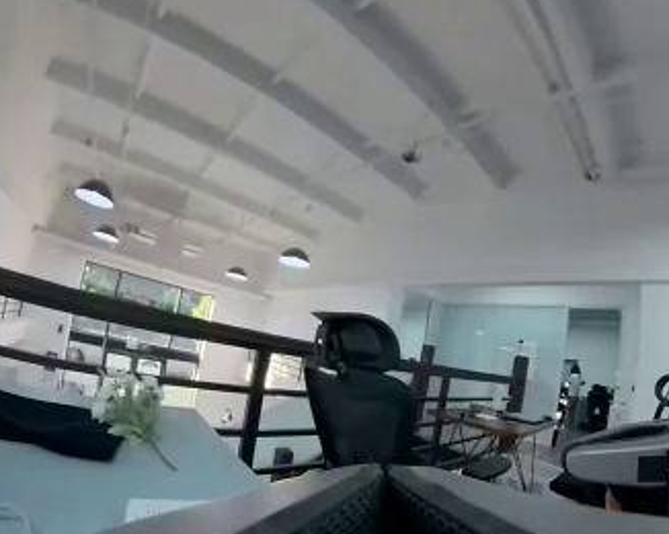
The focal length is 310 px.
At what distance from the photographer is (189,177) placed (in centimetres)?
561.1

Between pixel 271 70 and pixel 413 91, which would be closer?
pixel 413 91

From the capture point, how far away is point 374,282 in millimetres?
5304

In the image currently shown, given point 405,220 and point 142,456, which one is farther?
point 405,220

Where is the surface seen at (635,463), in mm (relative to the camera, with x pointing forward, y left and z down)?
(120, -195, 124)

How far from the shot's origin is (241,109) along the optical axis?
4.097 metres

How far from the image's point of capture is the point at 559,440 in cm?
376.9

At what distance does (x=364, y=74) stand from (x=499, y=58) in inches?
55.48

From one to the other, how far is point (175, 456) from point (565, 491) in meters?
2.031

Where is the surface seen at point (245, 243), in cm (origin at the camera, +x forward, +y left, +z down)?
(738.9, 211.8, -57.9)

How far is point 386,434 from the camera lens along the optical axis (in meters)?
0.706

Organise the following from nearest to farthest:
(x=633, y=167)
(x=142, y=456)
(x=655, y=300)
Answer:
(x=142, y=456)
(x=655, y=300)
(x=633, y=167)

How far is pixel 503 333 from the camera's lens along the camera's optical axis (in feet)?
15.709

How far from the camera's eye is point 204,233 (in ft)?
22.710

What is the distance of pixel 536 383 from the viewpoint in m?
4.159

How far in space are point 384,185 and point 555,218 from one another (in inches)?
104.45

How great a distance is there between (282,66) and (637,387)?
514.4cm

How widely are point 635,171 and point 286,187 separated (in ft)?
17.067

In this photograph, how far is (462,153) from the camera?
364.8cm

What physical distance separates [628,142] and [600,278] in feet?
4.980

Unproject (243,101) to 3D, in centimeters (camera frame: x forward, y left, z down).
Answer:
(392.9, 123.0, -218.4)

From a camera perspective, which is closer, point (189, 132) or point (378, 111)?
point (378, 111)

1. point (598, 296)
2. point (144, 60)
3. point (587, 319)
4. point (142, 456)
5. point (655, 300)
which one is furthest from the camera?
point (587, 319)
